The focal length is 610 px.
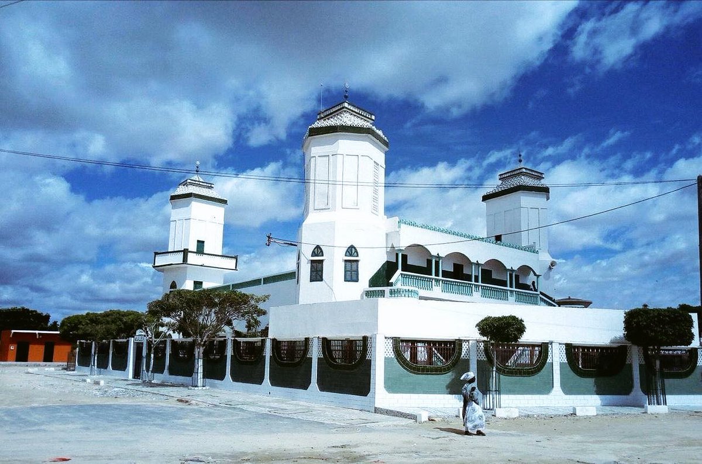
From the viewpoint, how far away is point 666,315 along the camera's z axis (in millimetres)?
18766

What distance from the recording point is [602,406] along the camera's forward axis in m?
18.8

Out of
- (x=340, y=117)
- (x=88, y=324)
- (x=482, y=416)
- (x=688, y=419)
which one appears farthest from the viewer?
(x=88, y=324)

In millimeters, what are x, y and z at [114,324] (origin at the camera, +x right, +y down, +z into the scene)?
(-12935, 5049, 33281)

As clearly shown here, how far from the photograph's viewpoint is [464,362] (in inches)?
692

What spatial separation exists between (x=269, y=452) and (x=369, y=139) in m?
16.5

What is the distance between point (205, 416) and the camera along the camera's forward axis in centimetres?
1461

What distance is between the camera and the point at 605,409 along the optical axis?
58.7ft

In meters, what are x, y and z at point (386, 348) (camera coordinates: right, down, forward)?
(1.01, 3.24, 16.97)

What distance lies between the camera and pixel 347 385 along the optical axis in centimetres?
1764

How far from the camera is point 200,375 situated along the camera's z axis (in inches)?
907

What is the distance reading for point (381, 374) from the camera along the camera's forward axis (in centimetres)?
1667

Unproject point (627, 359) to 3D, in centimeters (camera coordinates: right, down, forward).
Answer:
(904, 417, 1981)

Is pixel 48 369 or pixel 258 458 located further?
pixel 48 369

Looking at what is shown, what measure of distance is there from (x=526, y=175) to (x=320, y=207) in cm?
1354

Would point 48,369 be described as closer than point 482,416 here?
No

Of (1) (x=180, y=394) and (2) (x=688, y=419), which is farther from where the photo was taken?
(1) (x=180, y=394)

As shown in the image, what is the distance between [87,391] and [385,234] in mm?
12387

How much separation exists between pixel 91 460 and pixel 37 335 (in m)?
54.0

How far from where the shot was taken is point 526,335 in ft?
64.6

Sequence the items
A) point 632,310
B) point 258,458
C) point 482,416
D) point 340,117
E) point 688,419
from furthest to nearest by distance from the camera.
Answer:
point 340,117, point 632,310, point 688,419, point 482,416, point 258,458

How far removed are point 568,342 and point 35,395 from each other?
17.3m

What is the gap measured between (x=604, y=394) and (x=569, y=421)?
4.71 metres
